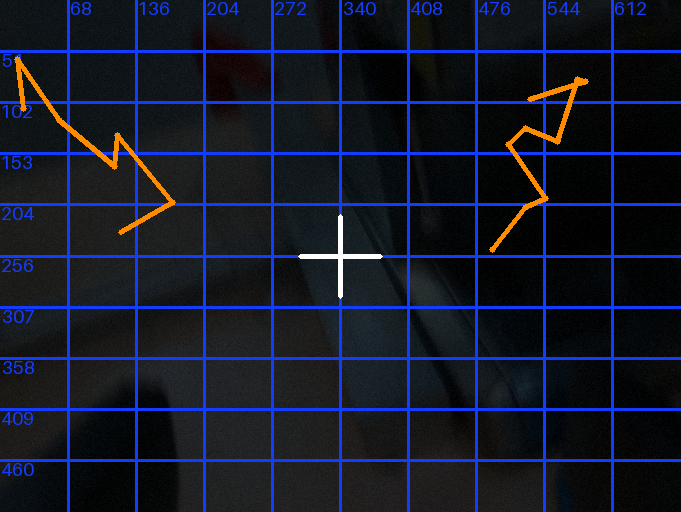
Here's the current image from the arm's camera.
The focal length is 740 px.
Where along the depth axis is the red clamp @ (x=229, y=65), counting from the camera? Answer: 727 mm
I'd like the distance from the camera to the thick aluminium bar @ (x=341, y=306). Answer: 457 mm
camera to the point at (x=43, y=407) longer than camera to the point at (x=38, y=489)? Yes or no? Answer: yes
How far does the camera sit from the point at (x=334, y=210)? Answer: 532 mm
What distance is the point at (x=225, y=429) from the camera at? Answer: 468 mm
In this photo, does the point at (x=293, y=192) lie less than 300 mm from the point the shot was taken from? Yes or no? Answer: no
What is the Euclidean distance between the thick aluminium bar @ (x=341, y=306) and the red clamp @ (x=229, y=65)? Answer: 363 mm
